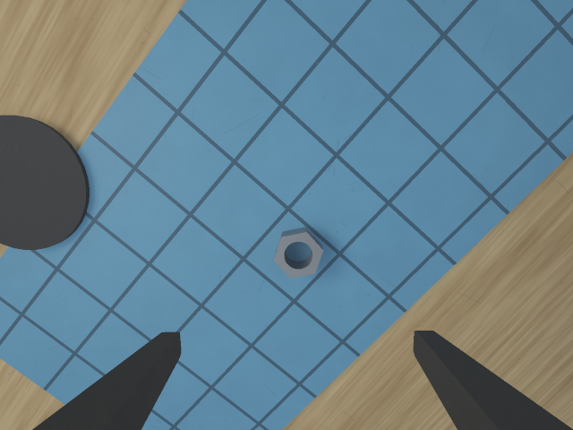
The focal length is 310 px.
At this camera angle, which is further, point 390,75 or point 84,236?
point 84,236

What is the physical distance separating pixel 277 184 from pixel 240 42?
0.101 meters

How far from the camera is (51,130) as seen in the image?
0.224m

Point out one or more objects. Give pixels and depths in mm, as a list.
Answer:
- coaster (38,184): 231 mm
- nut (301,265): 232 mm

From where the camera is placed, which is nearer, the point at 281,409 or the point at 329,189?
the point at 329,189

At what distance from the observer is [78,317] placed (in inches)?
10.05

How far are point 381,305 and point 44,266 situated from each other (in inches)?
10.77

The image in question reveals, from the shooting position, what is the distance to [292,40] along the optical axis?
21.3cm

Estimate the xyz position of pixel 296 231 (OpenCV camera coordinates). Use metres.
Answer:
(0.008, 0.012, 0.227)

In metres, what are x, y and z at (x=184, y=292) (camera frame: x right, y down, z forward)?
(-0.082, 0.063, 0.249)

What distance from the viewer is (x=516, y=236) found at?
237 mm

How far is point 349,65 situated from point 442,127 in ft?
0.262

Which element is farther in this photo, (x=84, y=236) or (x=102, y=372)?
(x=102, y=372)

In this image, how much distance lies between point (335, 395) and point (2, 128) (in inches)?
13.19

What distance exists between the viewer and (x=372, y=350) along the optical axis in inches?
10.13

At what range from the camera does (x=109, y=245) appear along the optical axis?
0.243m

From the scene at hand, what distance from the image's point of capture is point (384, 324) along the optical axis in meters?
0.250

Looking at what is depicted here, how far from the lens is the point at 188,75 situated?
219 mm
